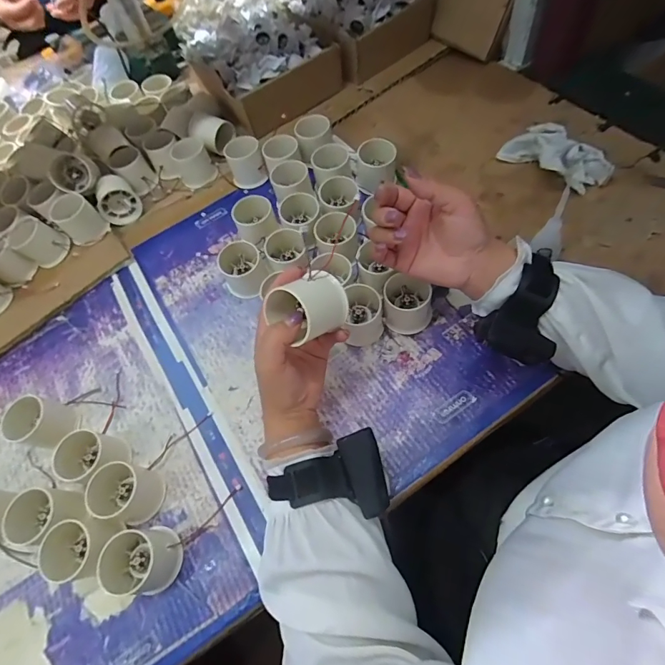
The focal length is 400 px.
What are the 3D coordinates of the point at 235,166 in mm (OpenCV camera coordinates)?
(-142, -243, 586)

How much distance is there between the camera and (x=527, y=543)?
0.977 feet

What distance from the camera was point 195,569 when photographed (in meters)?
0.384

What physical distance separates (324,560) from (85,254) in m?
0.513

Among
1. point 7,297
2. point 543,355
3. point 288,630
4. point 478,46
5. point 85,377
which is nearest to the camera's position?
point 288,630

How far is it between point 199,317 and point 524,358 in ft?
1.231

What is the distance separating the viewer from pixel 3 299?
1.836 ft

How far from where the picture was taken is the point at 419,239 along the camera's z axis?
37.9 centimetres

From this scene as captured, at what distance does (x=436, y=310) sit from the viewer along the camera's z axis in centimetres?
47.3

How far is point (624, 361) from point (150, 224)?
61.3cm

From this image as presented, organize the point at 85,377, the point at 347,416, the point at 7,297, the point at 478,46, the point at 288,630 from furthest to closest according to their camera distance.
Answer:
the point at 478,46 → the point at 7,297 → the point at 85,377 → the point at 347,416 → the point at 288,630

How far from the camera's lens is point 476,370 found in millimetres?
432

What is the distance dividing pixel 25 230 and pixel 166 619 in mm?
516

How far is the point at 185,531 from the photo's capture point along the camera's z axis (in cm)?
39.9

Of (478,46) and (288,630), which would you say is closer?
(288,630)

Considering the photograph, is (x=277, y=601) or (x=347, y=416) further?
(x=347, y=416)

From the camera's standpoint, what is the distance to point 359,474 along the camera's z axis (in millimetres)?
347

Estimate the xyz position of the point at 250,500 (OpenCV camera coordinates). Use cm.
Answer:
(-8.3, 17.0, 40.5)

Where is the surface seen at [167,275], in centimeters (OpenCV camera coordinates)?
(-22.3, -7.7, 54.2)

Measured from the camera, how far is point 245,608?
36.1 cm

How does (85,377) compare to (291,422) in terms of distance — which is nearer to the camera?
(291,422)

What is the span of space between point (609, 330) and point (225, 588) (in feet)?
1.389

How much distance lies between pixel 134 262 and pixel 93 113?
0.832ft
